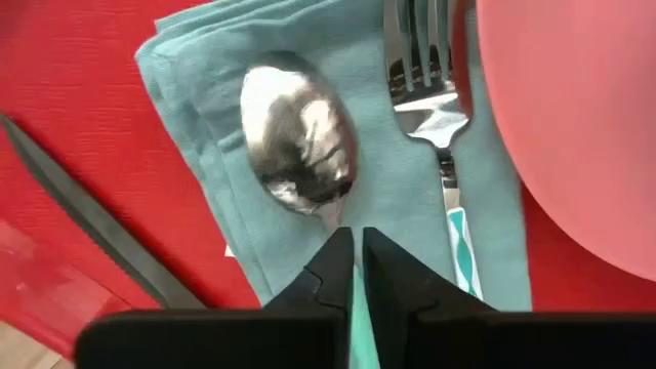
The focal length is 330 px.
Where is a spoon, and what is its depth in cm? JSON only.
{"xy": [297, 138], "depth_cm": 11.6}
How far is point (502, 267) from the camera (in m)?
0.143
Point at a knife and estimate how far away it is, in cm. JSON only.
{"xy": [83, 214], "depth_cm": 13.5}
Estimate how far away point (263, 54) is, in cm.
11.2
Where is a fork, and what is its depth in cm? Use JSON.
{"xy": [425, 62], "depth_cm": 11.4}
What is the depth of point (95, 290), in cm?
14.7
